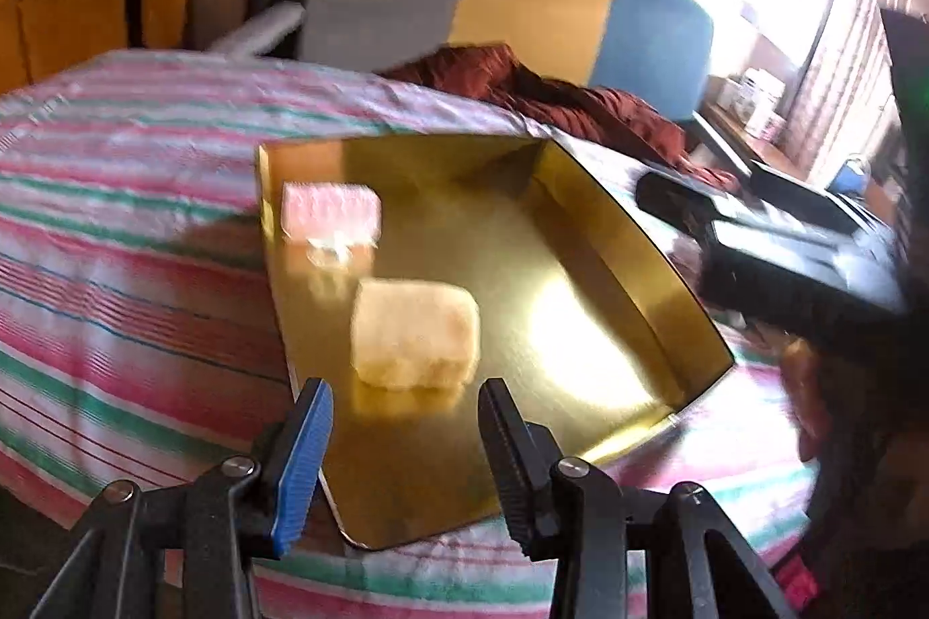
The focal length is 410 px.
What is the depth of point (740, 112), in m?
1.027
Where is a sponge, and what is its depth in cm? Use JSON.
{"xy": [415, 335], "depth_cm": 21.0}
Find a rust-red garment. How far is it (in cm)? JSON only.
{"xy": [616, 119], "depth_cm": 60.0}
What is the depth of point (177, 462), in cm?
17.8
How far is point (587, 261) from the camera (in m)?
0.336
